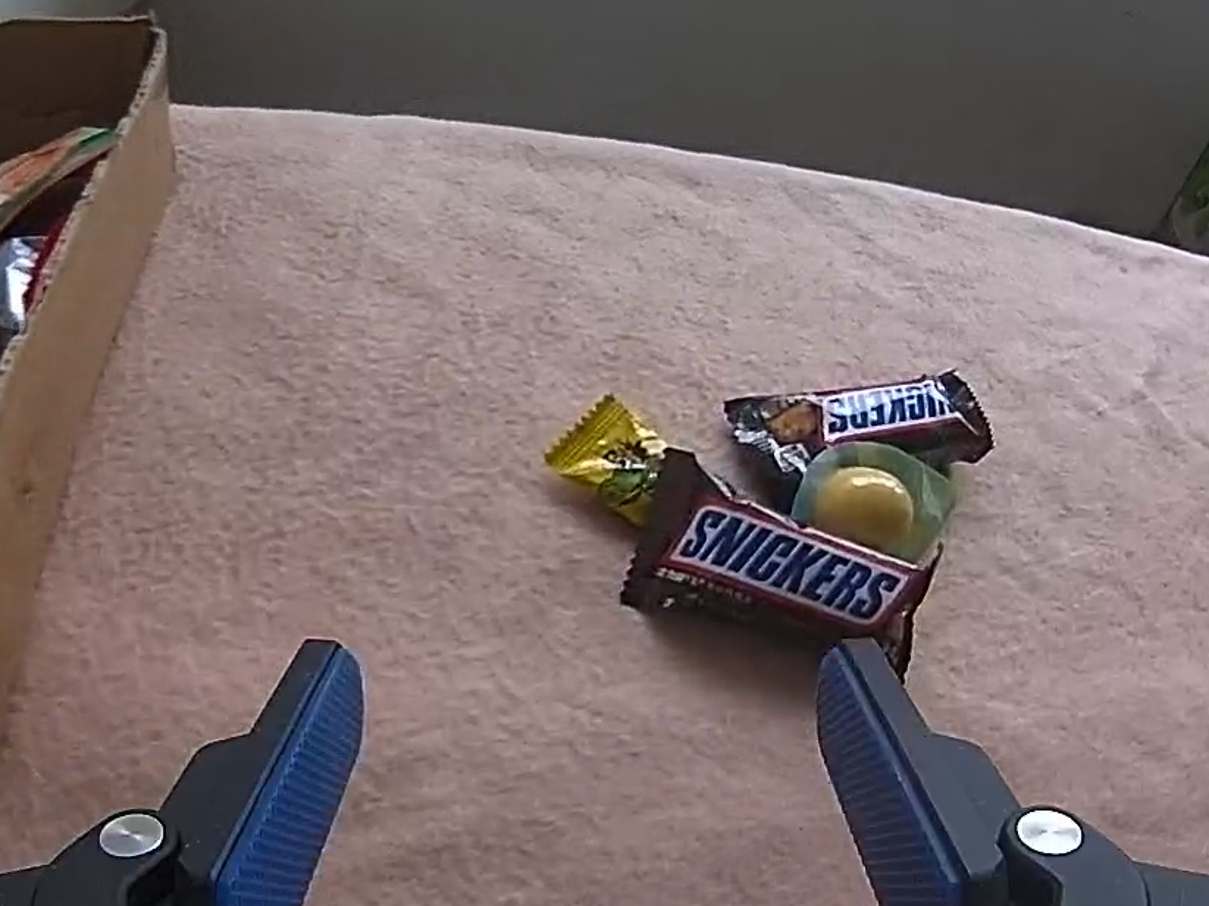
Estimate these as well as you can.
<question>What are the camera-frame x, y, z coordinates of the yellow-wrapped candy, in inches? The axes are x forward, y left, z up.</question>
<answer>(9.6, -0.2, -0.4)</answer>
